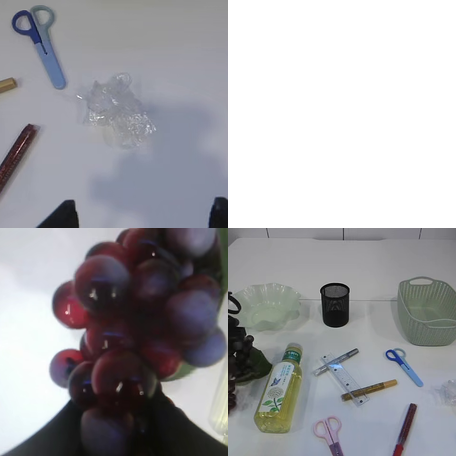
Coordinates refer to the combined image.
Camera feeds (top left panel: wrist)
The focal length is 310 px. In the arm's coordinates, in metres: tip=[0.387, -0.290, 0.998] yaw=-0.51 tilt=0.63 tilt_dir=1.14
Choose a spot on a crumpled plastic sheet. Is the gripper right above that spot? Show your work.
Crumpled plastic sheet: pixel (118, 118)
Spot straight below the gripper: (149, 205)
Error right in the image ~ -0.035 m
Error up in the image ~ 0.100 m
Image right, in the arm's axes = (cos(yaw), sin(yaw)) = (cos(-0.51), sin(-0.51)) = (0.873, -0.488)
Image up, in the arm's axes = (-sin(yaw), cos(yaw)) = (0.488, 0.873)
Move = error right * image right + error up * image up = -0.035 * (0.873, -0.488) + 0.100 * (0.488, 0.873) = (0.018, 0.104) m
Target = tip + move = (0.387, -0.290) + (0.018, 0.104) = (0.405, -0.186) m
Length of the move = sqrt(0.018**2 + 0.104**2) = 0.106 m
Lined up (within 0.02 m)? 0.106 >= 0.02, so no
